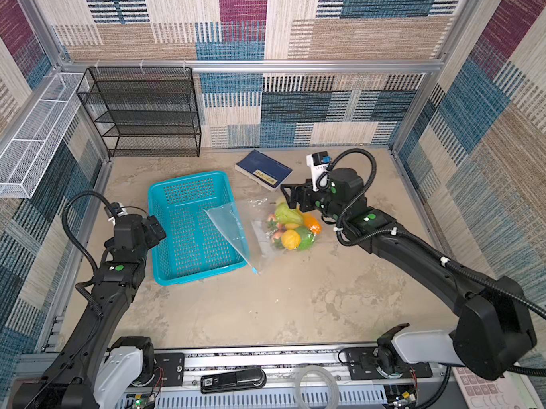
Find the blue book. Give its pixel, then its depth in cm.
(263, 169), 114.4 cm
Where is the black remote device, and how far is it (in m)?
(255, 377), 0.688 m
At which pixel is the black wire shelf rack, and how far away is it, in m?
(137, 112), 1.118 m
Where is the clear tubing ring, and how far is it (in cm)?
(299, 400), 71.0 cm
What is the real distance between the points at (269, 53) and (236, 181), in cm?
45.0
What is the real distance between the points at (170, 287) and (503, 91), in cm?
101.5
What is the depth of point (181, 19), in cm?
85.5
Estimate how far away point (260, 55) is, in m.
0.96
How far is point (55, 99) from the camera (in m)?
0.90
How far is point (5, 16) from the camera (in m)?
0.75
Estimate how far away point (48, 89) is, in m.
0.86
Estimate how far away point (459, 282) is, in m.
0.46
